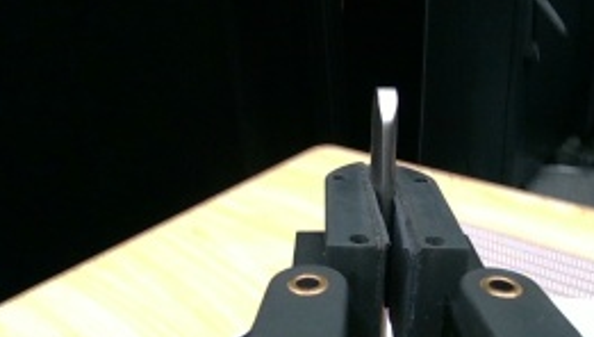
Question: Need depth of the surface at (253,146) from the camera.
Answer: The distance between the lens and the surface at (253,146) is 1496 millimeters.

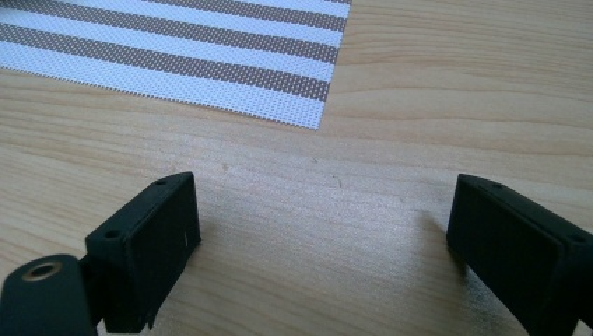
Question: Need depth of the surface at (52,228) from the camera.
Answer: The distance between the lens and the surface at (52,228) is 104 millimeters.

